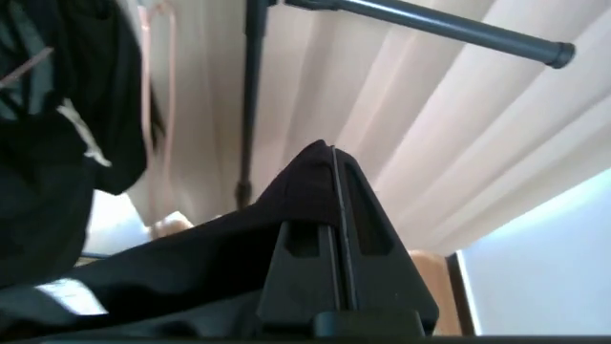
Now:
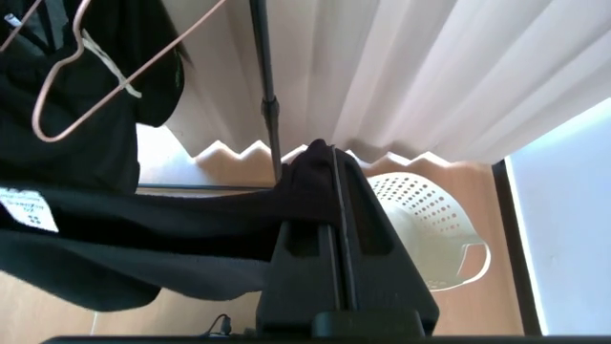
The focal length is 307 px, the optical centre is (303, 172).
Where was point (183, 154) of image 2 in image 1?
[137, 222]
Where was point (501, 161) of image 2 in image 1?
[454, 254]
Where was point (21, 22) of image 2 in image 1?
[3, 85]
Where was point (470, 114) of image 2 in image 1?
[426, 208]
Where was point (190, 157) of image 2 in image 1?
[144, 225]
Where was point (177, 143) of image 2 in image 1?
[132, 211]
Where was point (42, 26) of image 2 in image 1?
[21, 89]
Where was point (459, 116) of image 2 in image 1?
[417, 209]
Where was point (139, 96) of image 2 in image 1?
[108, 164]
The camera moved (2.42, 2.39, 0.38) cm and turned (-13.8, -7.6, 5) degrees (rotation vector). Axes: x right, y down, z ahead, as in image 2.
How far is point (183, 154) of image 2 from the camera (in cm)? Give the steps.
Same point in image 1: (137, 222)
Lens distortion: small
Corrected for the turn = (137, 222) rotated by (13.8, 7.6, -5) degrees = (190, 158)
Parallax in x = 190 − 183 = 7 px, too small to triangulate
Depth ≈ 135.4 cm
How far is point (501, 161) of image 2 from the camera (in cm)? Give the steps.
Same point in image 1: (454, 254)
Lens distortion: small
Corrected for the turn = (454, 254) rotated by (13.8, 7.6, -5) degrees = (507, 166)
Parallax in x = 507 − 501 = 6 px, too small to triangulate
Depth ≈ 134.3 cm
